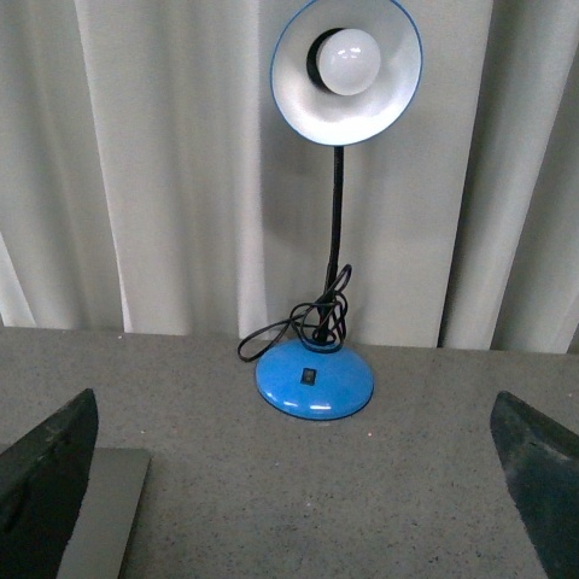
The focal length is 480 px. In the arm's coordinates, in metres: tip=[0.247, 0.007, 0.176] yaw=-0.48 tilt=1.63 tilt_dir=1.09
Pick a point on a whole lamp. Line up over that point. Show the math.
Whole lamp: pixel (340, 71)
Going straight down, the gripper lands: below the image
Error right in the image: about 0.065 m
Error up in the image: about 0.327 m
Image right, in the arm's axes = (cos(yaw), sin(yaw)) = (cos(-0.48), sin(-0.48)) = (0.887, -0.462)
Image up, in the arm's axes = (-sin(yaw), cos(yaw)) = (0.462, 0.887)
Move = error right * image right + error up * image up = 0.065 * (0.887, -0.462) + 0.327 * (0.462, 0.887) = (0.209, 0.260) m
Target = tip + move = (0.247, 0.007) + (0.209, 0.260) = (0.456, 0.267) m
Length of the move = sqrt(0.209^2 + 0.260^2) = 0.334 m
Already lined up (within 0.02 m)? 0.334 >= 0.02, so no
